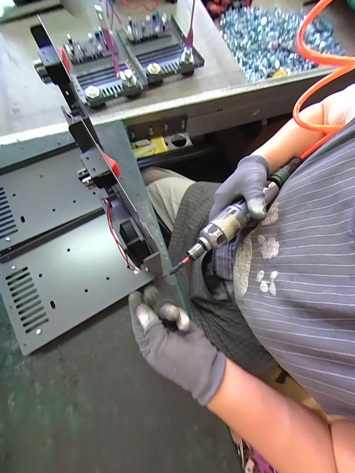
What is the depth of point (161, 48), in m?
0.459
